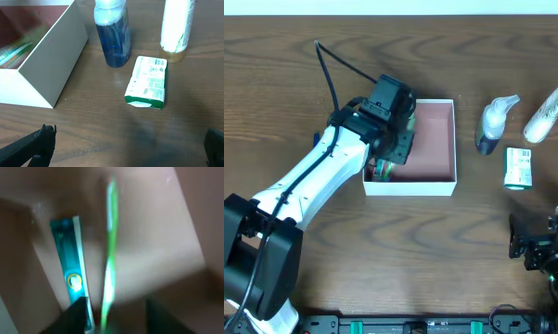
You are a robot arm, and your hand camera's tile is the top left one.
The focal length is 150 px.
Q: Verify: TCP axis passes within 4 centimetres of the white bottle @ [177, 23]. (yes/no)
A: no
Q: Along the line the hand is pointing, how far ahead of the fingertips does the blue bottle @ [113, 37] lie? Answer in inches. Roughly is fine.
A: 7 inches in the pointing direction.
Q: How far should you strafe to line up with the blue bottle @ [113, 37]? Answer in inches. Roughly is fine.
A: Roughly 1 inch left.
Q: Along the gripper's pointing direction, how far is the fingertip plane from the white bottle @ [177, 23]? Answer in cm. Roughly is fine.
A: 17 centimetres from the fingertips.
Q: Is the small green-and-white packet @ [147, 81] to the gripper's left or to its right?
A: Easy: right.
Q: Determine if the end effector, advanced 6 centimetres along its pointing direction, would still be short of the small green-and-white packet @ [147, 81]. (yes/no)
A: yes
